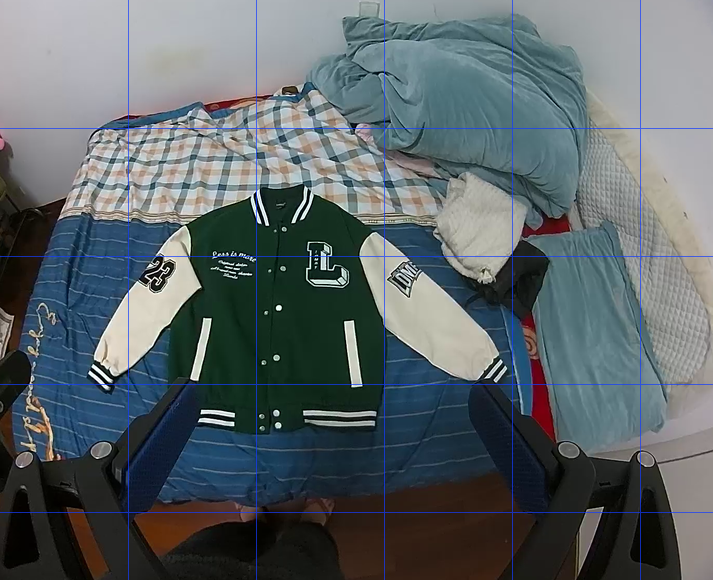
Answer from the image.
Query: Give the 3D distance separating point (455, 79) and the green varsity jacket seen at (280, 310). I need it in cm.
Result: 74.8 cm
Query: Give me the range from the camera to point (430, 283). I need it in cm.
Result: 80.0 cm
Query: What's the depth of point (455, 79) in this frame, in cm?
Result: 68.6 cm
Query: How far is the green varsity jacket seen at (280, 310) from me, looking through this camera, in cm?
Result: 71.7 cm
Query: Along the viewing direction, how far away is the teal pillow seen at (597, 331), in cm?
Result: 68.6 cm
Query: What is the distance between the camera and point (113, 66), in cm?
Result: 77.9 cm
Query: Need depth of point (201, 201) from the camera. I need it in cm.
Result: 84.3 cm
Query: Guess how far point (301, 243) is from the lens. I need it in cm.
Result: 80.7 cm
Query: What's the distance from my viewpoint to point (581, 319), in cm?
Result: 71.2 cm
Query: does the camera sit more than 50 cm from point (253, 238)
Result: yes
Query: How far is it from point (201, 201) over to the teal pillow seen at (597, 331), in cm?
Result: 118.6 cm
